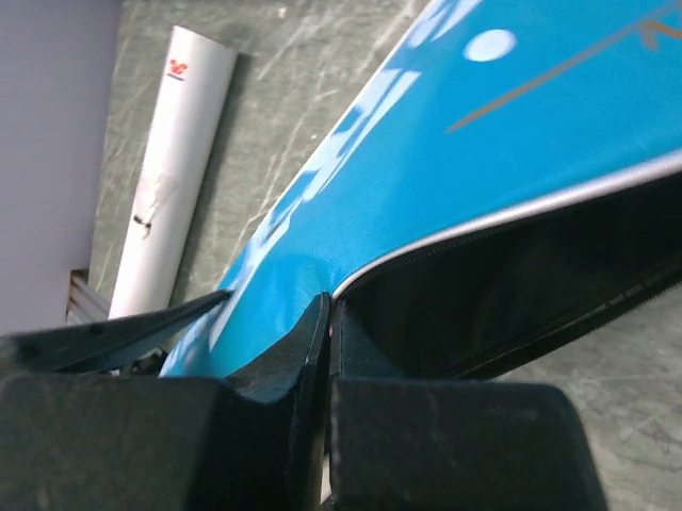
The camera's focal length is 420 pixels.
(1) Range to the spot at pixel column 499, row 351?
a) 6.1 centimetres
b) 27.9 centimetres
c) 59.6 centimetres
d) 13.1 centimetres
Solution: b)
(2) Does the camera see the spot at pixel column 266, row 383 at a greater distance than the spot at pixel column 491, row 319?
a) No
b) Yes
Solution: a)
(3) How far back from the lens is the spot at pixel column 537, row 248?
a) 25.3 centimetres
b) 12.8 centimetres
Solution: a)
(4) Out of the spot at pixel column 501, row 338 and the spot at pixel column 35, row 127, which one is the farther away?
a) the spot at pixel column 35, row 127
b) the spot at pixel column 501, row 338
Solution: a)
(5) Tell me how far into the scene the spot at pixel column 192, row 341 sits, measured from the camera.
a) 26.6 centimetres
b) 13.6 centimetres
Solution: a)
